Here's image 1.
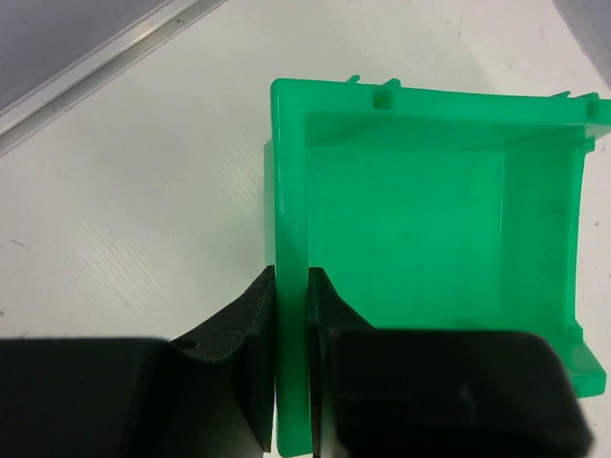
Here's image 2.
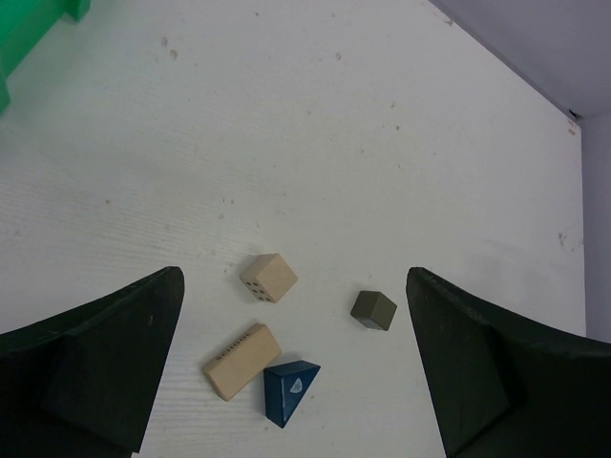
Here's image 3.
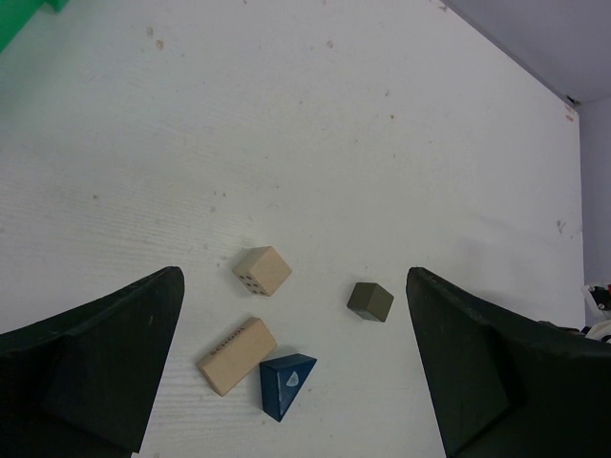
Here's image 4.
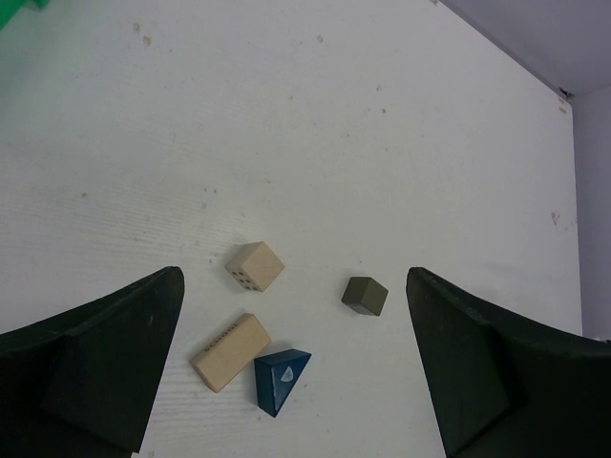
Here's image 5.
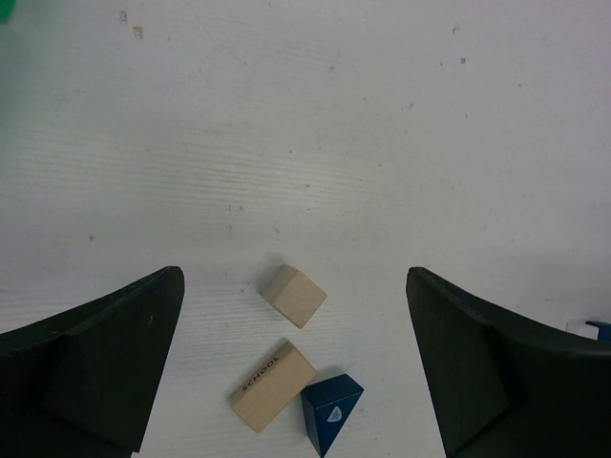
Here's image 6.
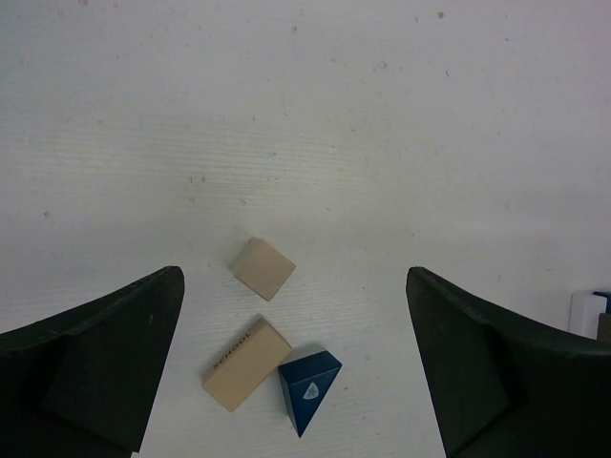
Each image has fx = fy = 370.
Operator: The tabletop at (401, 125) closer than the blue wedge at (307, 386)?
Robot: Nope.
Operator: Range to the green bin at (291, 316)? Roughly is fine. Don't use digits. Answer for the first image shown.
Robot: Twelve centimetres.
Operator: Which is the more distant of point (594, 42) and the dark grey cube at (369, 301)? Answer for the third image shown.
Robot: Point (594, 42).
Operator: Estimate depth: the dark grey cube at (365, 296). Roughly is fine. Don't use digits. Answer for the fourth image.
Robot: Thirty-six centimetres.
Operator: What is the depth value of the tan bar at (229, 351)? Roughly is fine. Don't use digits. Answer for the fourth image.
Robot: Twenty-nine centimetres.
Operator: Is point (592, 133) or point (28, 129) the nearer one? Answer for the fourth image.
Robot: Point (28, 129).
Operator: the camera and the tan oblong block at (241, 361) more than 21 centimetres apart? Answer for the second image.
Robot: Yep.
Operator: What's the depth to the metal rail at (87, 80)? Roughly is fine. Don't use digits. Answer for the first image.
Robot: Twenty-five centimetres.
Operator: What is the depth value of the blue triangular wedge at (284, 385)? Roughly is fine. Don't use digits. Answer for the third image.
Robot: Thirty centimetres.
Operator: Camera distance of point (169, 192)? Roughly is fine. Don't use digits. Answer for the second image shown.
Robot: Twenty-nine centimetres.
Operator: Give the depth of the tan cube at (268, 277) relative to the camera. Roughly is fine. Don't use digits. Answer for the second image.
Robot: Thirty centimetres.
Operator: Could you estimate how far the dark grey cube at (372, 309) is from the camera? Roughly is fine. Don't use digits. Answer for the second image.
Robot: Thirty-six centimetres.
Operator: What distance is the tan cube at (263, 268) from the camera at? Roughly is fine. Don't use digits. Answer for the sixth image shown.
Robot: Twenty-four centimetres.
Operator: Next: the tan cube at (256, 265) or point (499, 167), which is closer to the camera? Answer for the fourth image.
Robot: The tan cube at (256, 265).
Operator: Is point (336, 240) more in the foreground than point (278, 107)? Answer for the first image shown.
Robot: Nope.
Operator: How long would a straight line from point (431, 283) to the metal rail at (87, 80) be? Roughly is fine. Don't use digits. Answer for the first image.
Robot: Twenty-six centimetres.
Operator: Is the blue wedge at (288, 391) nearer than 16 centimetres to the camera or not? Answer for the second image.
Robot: Nope.
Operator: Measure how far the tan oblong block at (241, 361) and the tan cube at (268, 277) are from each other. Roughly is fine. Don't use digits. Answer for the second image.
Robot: Seven centimetres.
